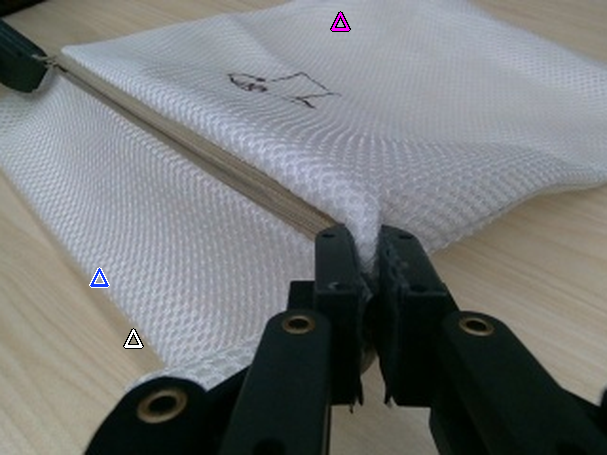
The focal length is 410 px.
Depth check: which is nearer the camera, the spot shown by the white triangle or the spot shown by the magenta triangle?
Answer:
spot shown by the white triangle
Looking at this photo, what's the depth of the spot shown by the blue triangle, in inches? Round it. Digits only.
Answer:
8
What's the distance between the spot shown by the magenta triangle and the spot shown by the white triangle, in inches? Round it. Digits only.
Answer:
11
